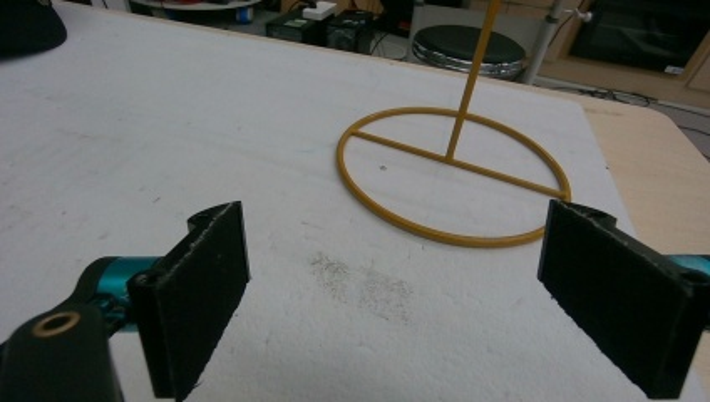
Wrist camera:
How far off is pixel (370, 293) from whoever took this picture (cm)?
17.0 centimeters

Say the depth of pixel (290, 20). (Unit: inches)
59.8 inches

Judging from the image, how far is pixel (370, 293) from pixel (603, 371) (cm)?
10.2 centimeters

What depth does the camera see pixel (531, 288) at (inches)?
7.1 inches

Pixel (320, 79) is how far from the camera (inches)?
14.1 inches

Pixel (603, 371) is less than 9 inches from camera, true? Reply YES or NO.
YES

